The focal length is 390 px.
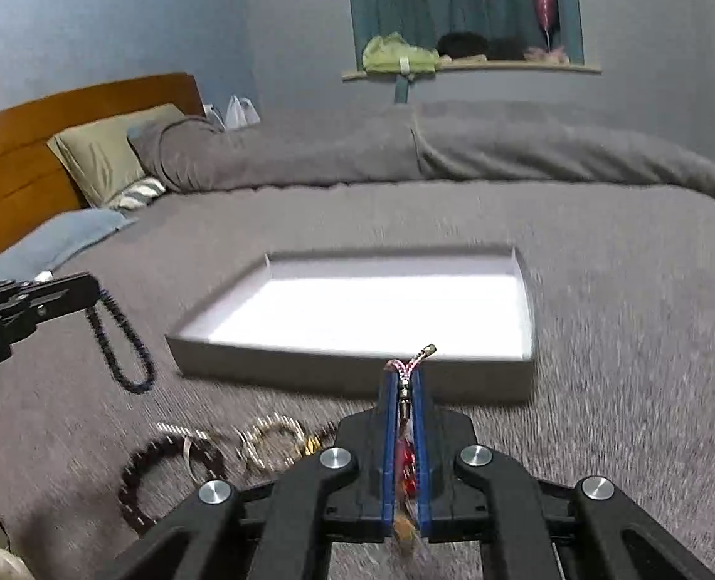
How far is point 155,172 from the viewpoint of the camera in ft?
4.081

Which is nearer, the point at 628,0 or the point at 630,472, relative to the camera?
the point at 630,472

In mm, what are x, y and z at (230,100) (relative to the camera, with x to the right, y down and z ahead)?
(-845, -1205, 2179)

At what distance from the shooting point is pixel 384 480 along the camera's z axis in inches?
3.01

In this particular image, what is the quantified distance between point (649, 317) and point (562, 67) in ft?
7.375

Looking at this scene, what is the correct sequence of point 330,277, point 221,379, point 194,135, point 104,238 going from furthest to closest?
point 194,135
point 104,238
point 330,277
point 221,379

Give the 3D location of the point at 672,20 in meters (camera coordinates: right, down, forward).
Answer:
(1.826, -1.656, 1.277)

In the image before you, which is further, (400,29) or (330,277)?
(400,29)

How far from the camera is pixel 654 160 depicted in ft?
1.932

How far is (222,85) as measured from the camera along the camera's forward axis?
2.097 m

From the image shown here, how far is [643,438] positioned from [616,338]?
0.101m

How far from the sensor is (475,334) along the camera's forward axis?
0.985ft

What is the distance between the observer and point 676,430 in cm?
16.4

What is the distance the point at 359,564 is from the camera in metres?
0.161

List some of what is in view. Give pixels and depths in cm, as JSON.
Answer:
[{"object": "rolled duvet", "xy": [468, 148], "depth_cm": 77.7}]

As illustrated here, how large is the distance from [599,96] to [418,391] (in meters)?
2.479

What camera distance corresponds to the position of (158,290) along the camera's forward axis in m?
0.520

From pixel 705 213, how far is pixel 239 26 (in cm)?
276.5
